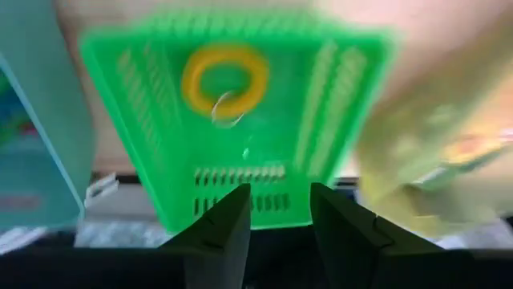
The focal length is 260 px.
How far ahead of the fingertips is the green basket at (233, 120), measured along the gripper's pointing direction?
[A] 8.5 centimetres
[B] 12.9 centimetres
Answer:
A
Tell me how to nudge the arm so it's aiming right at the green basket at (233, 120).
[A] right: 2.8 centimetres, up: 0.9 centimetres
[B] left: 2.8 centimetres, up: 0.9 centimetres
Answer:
B
